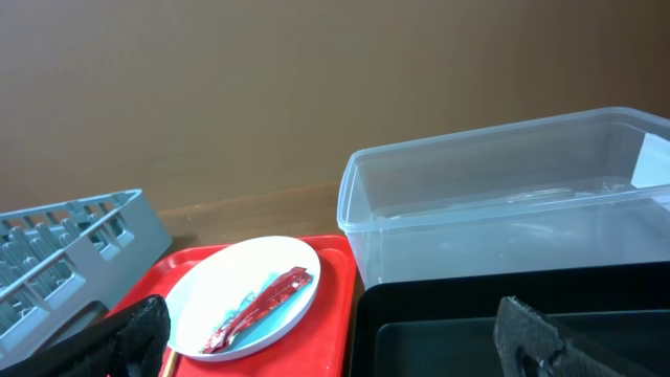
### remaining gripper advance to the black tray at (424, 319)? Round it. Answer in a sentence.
Only counting the approach direction, the black tray at (424, 319) is forward of the fingertip plane by 16 centimeters.

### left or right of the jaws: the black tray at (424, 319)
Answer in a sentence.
Horizontally, the black tray at (424, 319) is offset from the gripper to the right.

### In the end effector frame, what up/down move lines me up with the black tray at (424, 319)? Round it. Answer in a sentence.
To line the gripper up with the black tray at (424, 319) in its own frame, it must move 17 centimeters down.

